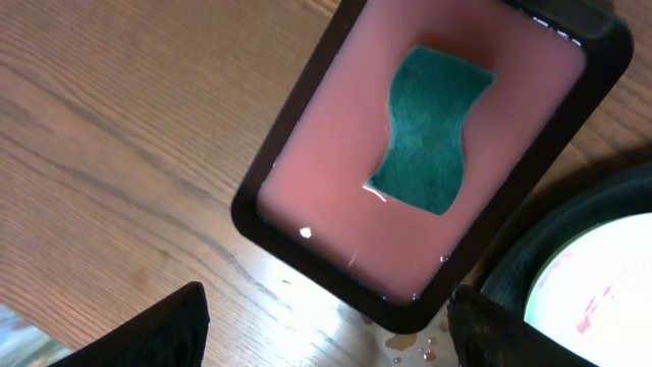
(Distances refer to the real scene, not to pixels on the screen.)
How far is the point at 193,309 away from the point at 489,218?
0.25 m

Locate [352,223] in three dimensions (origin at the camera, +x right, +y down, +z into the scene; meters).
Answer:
(0.021, 0.035, 0.296)

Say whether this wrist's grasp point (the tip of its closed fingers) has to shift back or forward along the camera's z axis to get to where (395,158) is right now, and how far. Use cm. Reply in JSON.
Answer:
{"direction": "forward", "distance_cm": 16.1}

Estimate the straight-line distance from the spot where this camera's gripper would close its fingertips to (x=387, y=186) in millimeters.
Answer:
174

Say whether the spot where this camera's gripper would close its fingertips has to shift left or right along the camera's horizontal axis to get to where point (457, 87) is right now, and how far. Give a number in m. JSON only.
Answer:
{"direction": "right", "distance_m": 0.094}

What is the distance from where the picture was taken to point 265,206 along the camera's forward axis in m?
0.30

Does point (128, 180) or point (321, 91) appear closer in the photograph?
point (321, 91)

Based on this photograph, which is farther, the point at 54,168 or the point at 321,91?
the point at 54,168

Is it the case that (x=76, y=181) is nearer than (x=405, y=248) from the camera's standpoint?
No

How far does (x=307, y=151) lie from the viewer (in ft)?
0.96

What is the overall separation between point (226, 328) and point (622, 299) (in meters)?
0.36

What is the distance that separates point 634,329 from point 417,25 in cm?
30.4

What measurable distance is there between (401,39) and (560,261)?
222mm

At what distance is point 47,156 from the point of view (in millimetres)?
340

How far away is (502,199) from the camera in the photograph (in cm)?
27.1

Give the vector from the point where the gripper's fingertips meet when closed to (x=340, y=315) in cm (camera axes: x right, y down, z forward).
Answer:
(1.2, 9.2, 22.1)

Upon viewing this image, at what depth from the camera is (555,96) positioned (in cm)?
25.4

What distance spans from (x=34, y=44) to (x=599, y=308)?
569 mm

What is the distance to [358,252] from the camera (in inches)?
11.76

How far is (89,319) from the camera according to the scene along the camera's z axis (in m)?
0.36

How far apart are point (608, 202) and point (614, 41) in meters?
0.12

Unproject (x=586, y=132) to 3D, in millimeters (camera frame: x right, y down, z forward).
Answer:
(203, -41, 258)

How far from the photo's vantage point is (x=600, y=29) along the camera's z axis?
8.83 inches

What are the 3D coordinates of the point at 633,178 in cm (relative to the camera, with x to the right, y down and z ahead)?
(23.2, -0.4, 24.9)

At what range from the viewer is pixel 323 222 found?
300mm
